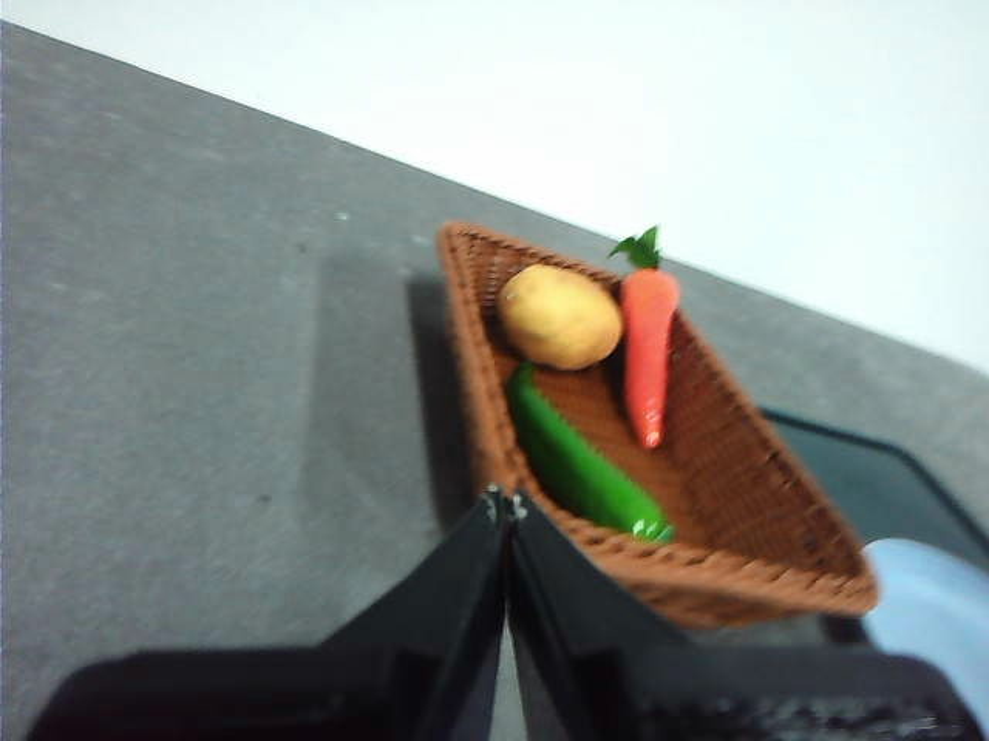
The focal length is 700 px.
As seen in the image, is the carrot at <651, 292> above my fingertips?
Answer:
Yes.
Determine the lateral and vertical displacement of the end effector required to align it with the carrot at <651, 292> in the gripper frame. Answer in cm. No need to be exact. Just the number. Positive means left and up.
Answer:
(-10, -5)
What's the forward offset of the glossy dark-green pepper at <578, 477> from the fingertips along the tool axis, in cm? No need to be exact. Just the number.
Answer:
19
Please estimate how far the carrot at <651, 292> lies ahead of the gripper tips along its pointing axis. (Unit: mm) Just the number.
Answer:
368
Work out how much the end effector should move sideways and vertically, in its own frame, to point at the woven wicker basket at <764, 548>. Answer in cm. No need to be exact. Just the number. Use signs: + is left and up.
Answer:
(-13, -14)
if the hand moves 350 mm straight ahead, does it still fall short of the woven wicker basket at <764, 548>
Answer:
No.
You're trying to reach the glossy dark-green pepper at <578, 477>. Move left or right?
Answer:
right
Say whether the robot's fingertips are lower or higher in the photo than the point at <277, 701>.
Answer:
Higher.
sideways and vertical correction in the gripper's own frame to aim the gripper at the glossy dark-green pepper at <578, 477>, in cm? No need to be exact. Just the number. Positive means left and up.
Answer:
(-3, -9)
